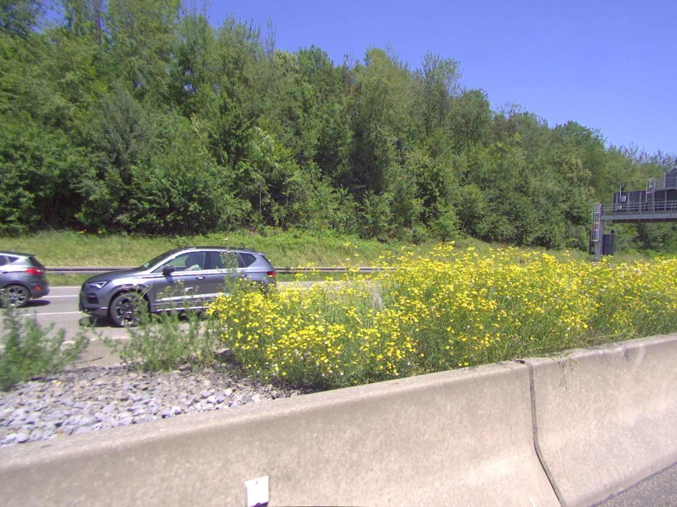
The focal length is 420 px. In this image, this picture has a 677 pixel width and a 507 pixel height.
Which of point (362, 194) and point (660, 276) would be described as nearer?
point (660, 276)

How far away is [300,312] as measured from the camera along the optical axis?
11.0 ft

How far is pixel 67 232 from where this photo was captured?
23429mm

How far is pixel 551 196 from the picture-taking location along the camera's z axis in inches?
2336

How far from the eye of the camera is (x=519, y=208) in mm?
50167

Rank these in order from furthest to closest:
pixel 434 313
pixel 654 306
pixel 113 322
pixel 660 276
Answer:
pixel 113 322
pixel 660 276
pixel 654 306
pixel 434 313

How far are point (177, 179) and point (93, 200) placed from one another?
4.91 metres

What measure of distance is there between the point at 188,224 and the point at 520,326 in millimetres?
27873

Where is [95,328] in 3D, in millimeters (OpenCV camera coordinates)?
(-4551, 1345, 7603)

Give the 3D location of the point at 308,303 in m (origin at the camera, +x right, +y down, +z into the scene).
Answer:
(-0.24, 0.39, 3.32)

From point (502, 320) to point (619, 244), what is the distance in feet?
242

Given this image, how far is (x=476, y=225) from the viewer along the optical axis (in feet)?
159

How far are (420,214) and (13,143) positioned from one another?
36.9 m

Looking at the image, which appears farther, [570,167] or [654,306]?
[570,167]

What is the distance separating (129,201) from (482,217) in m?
38.4

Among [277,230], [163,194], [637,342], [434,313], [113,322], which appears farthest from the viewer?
[277,230]

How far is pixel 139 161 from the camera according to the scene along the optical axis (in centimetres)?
2533

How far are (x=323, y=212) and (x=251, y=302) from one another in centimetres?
3390

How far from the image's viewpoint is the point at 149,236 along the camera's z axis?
25.7 m

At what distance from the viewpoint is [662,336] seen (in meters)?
3.64

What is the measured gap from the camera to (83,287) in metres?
11.3

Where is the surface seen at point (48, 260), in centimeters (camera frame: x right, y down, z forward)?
(-788, 17, 1098)

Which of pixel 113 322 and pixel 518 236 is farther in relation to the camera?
pixel 518 236
